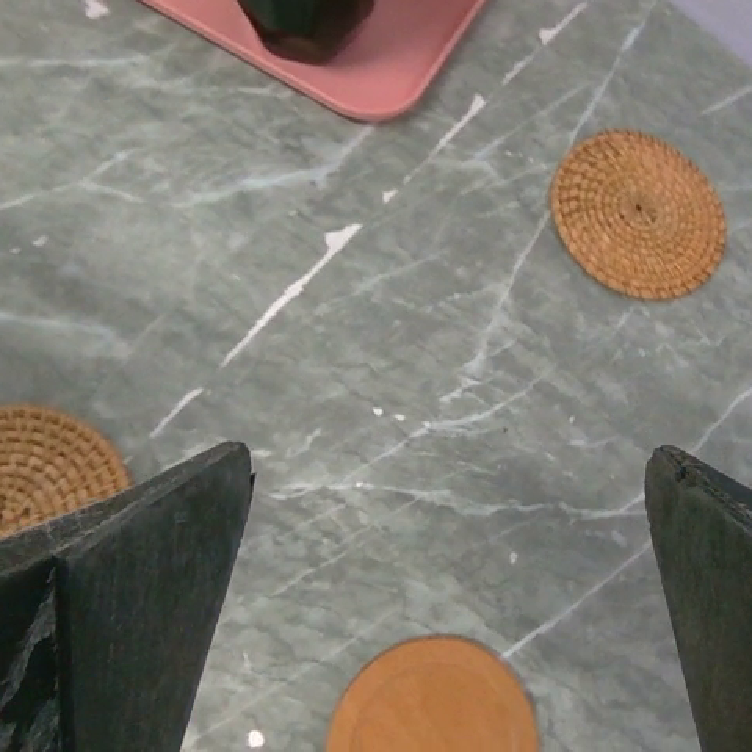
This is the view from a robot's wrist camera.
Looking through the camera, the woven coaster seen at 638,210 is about 15.2 inches away.
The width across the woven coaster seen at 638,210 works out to 4.1 inches.
